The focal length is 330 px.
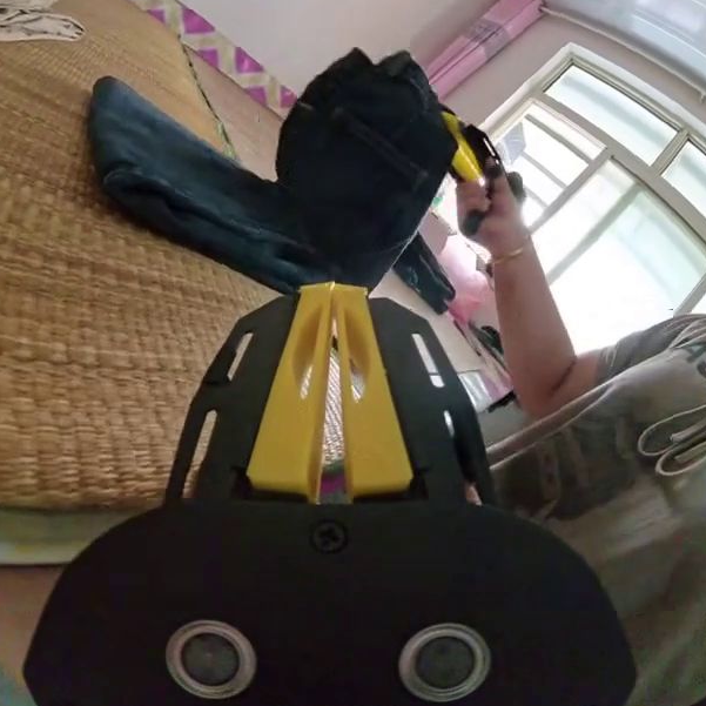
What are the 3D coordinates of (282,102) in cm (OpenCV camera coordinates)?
(-58.6, -204.2, 217.4)

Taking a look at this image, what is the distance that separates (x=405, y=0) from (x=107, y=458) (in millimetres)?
3425

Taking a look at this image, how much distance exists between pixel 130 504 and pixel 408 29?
347.7 cm

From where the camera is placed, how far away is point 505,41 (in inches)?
77.34

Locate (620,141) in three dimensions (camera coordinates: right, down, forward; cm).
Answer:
(226.1, -157.5, 180.6)

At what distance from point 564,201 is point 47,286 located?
2.90m

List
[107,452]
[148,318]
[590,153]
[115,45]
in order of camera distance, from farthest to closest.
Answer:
[590,153]
[115,45]
[148,318]
[107,452]

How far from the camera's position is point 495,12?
1821 mm

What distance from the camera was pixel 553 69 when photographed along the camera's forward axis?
194.3 cm

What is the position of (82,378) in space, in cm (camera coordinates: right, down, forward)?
(-18.0, 2.7, 18.0)

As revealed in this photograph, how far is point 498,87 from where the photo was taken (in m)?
2.13

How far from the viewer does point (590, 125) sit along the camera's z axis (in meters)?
1.88

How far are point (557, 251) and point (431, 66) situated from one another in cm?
199.9

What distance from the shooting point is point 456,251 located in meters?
1.91

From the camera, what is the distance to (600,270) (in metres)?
2.02

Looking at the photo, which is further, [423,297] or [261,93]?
[261,93]

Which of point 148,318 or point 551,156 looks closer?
point 148,318

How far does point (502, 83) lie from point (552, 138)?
669 millimetres

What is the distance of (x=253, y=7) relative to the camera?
4.555 feet

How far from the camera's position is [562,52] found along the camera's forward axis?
1780 millimetres

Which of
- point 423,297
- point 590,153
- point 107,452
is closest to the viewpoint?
point 107,452

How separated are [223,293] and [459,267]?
1.78m

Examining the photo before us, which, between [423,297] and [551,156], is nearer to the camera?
[423,297]
